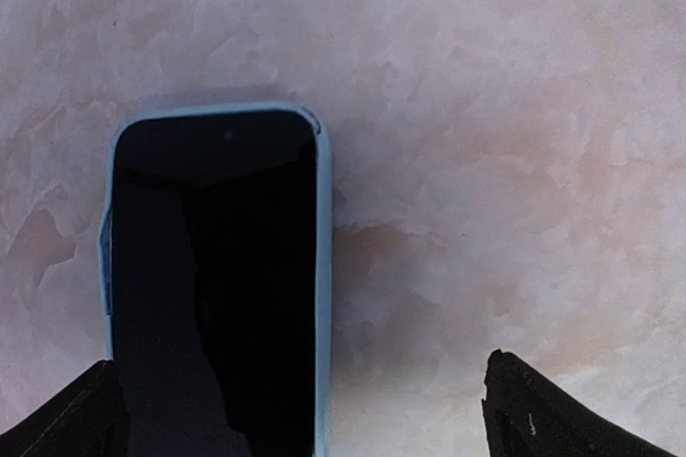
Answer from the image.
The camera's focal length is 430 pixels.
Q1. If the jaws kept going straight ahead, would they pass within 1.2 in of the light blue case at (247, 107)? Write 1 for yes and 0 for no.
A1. 0

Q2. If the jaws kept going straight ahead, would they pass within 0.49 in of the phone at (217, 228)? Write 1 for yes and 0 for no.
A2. 0

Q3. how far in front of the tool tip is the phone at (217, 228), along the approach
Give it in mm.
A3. It's 44 mm.

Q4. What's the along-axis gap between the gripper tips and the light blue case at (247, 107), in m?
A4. About 0.066 m, forward only.

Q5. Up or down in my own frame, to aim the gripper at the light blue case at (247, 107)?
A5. You'd move up.

